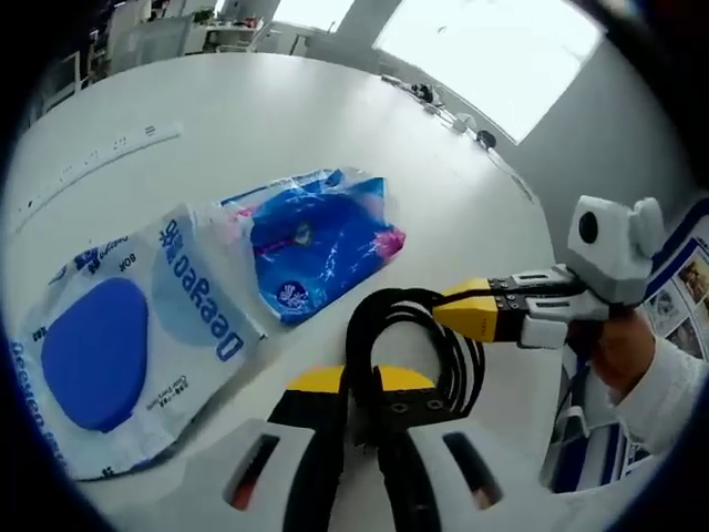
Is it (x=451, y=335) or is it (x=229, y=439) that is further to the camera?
(x=451, y=335)

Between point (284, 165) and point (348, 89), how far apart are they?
18.53 inches

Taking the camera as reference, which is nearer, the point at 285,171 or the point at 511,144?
the point at 285,171

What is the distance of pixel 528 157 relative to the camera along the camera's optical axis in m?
1.372

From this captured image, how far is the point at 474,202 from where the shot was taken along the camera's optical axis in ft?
1.254

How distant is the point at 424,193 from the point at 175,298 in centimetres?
30.0

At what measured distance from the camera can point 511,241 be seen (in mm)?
378

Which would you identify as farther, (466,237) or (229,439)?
(466,237)

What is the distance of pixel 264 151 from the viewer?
20.6cm

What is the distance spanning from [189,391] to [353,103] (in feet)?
1.774

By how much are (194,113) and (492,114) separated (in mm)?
2091

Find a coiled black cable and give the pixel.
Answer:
(412, 338)

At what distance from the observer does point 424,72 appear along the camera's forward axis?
5.044 feet

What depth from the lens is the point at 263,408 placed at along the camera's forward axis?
97 mm

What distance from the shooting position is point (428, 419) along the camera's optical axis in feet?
0.200

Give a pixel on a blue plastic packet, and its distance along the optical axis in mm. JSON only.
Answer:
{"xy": [321, 247], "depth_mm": 162}

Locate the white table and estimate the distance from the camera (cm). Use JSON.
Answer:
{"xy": [332, 133], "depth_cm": 28.9}

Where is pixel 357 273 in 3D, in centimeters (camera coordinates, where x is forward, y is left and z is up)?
(16.7, 0.3, -0.6)

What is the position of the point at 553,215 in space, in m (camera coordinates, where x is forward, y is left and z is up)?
(1.414, -1.579, 0.400)

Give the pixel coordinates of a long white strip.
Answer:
[94,164]

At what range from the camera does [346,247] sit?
172mm
